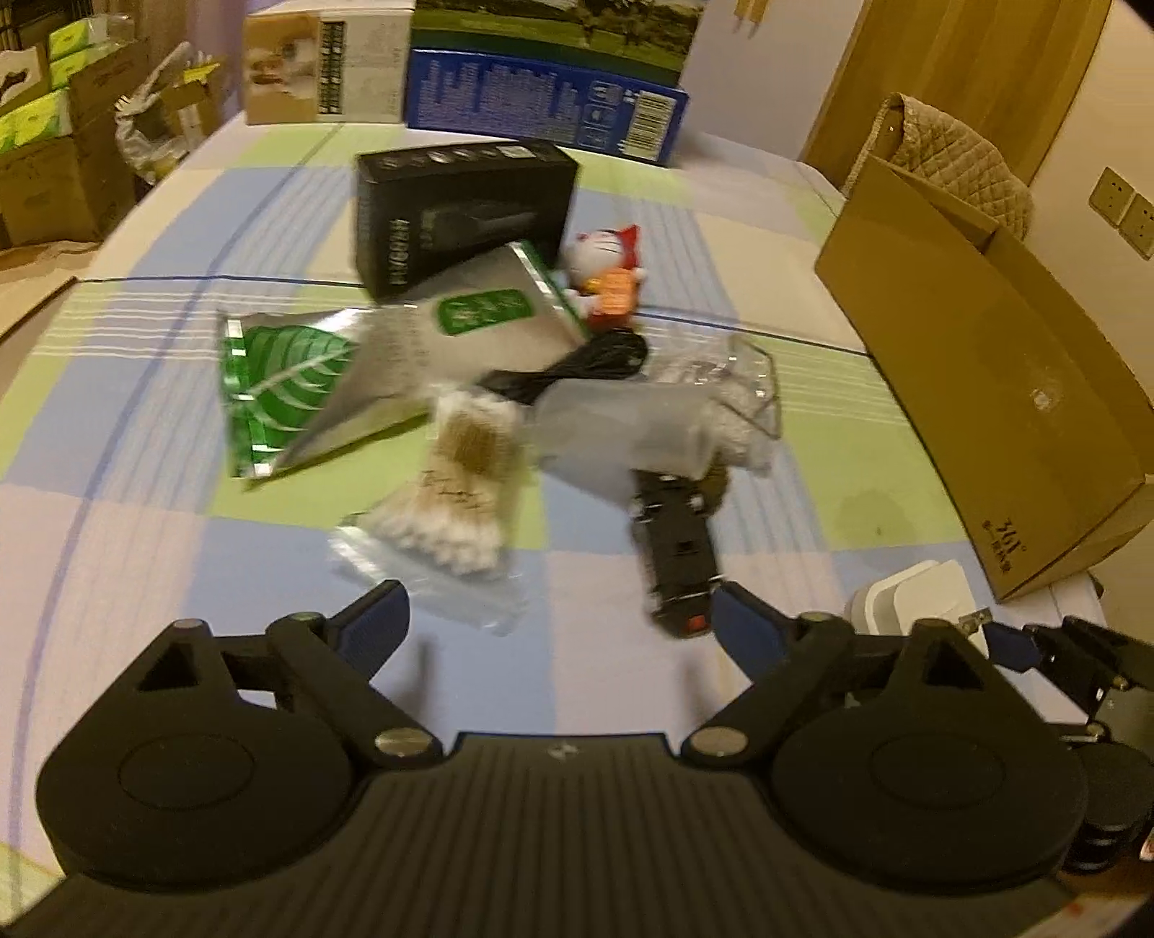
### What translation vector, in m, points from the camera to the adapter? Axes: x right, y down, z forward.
0.140, 0.056, 0.175

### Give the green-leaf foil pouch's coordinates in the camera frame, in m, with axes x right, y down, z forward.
-0.093, -0.039, 0.219

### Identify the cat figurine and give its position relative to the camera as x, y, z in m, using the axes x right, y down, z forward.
0.021, -0.109, 0.303

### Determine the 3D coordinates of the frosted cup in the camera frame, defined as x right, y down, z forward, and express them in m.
0.025, -0.013, 0.228

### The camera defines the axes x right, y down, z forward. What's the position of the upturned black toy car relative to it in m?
0.045, 0.039, 0.210

